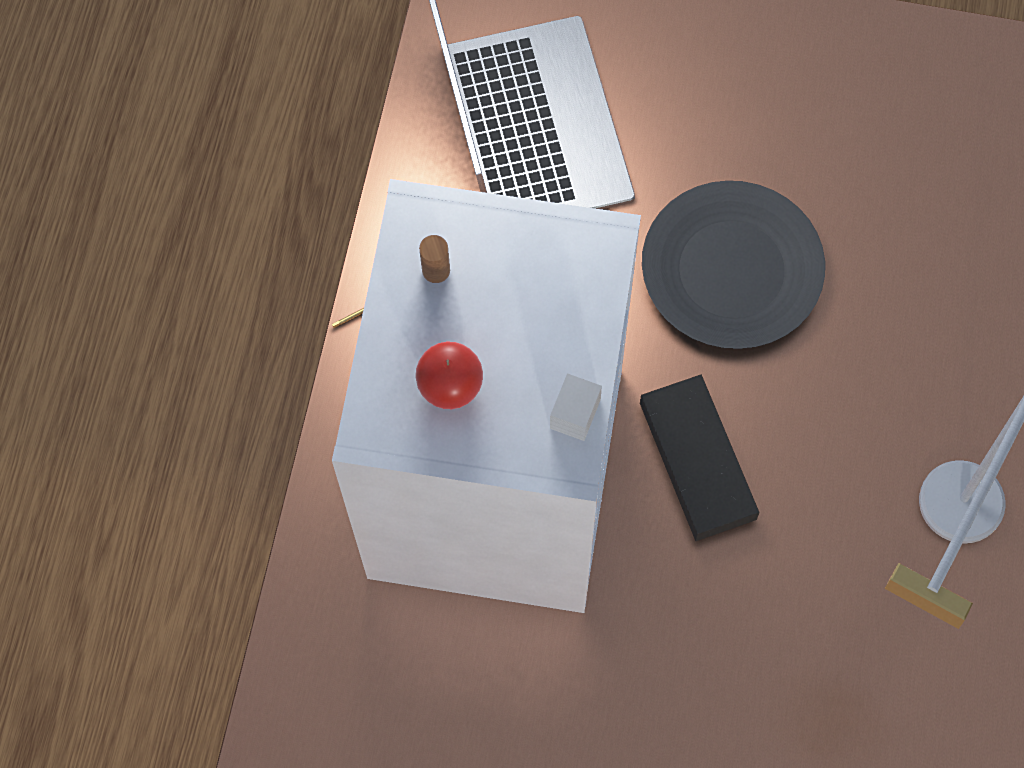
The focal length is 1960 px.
What's the distance between the box located at (699,457) and the plate located at (733,264)?
Answer:
I get 0.30 m.
What's the distance between point (6,383) and the block located at (575,407)?
Answer:
I get 1.70 m.
What's the distance between the cylinder located at (434,258) and point (765,219)?
Answer:
I get 0.75 m.
What's the distance between point (361,290) and point (402,254)?
Answer:
I get 0.52 m.
What's the distance between point (711,319) and point (297,102)?
Answer:
I get 1.28 m.
How far from the camera would you say point (361,290) is?
Answer:
It's about 2.68 m away.
Say the depth of point (765,219).
Answer:
Approximately 2.70 m.
How far into the scene is the box located at (699,457), counting from the camera?
Answer:
It's roughly 2.55 m from the lens.
